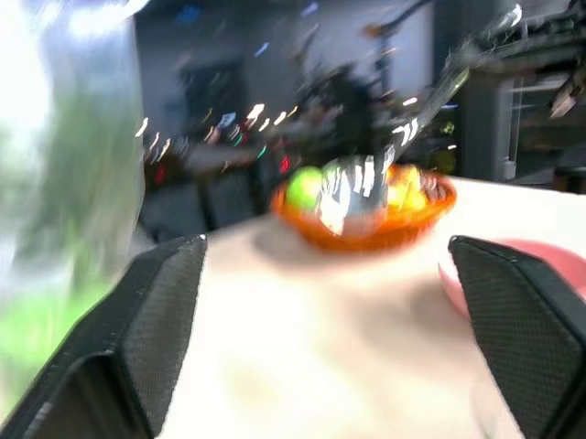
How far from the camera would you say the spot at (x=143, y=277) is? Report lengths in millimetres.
Around 70 mm.
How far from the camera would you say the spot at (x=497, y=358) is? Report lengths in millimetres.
Around 81 mm.
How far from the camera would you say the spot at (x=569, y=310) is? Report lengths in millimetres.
Around 62 mm.
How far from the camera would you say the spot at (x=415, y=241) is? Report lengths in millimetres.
Around 504 mm.
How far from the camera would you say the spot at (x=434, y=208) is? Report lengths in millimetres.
Around 483 mm.
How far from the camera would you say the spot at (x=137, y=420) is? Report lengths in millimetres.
Around 63 mm.
